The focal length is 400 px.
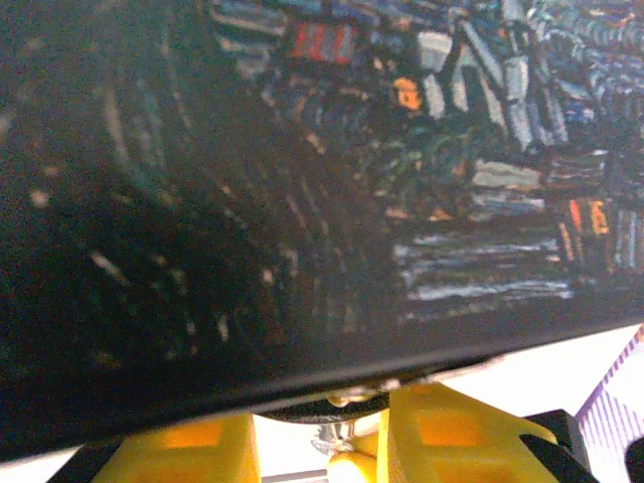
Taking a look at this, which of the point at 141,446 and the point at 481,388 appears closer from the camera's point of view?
the point at 141,446

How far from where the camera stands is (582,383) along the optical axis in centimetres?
51.2

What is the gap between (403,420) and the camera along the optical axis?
0.222ft

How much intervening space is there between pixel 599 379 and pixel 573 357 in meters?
0.117

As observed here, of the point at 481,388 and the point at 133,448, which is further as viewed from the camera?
the point at 481,388

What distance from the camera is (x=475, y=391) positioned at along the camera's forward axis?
0.401m

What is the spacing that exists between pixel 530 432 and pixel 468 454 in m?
0.013

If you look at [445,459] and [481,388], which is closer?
[445,459]

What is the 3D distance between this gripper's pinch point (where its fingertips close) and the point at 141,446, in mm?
43

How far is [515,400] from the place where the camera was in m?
0.452

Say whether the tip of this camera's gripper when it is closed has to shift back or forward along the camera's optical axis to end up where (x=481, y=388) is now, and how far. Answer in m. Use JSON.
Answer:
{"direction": "forward", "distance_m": 0.311}

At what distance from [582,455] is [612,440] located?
0.552 m

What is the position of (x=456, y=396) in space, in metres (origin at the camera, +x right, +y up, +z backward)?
(0.027, -0.029, -0.074)

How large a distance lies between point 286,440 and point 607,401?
532 mm

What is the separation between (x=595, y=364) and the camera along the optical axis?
19.75 inches

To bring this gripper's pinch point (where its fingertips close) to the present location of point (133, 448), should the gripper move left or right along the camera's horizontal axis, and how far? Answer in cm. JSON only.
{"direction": "left", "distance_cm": 2.9}

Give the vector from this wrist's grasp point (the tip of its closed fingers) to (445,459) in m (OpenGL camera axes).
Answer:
(0.018, 0.003, 0.035)

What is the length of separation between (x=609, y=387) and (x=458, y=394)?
671 millimetres

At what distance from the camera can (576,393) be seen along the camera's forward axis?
51.9cm

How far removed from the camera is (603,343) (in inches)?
19.03

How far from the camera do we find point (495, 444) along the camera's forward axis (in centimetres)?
6.0

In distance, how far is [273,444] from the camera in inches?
12.08

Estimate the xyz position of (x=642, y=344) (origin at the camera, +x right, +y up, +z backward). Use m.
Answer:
(0.464, -0.145, -0.556)

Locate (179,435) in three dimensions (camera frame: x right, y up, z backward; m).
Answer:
(-0.023, -0.033, -0.067)
